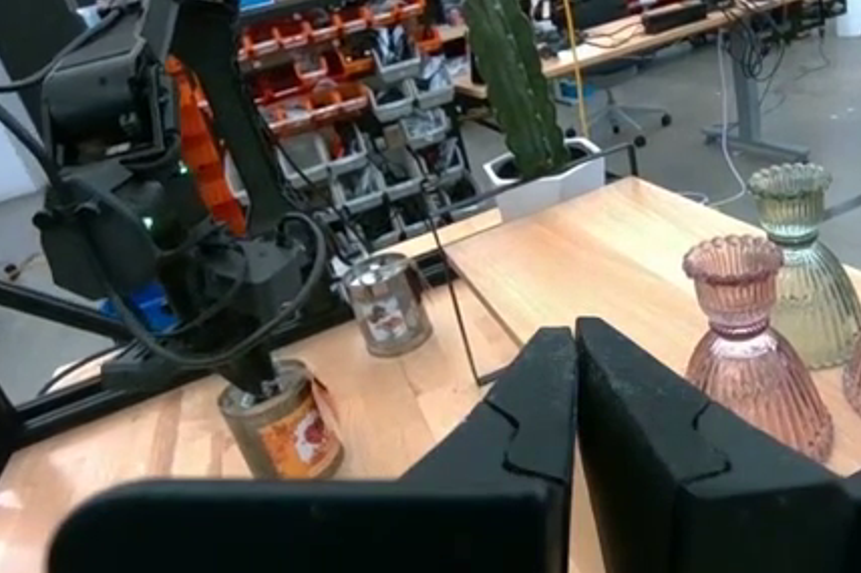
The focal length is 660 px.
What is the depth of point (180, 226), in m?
0.45
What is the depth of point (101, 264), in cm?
38.9
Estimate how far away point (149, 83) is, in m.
0.44
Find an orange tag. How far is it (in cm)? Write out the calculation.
Location: (298, 439)
Edges: (268, 451), (335, 418)
Apparent size = √((335 − 268)² + (451 − 418)²) = 75 px
True size ≈ 6.1 cm
Distance from the camera = focal length × true size ÷ apparent size = 660 × 6.1 ÷ 75 = 53.7 cm
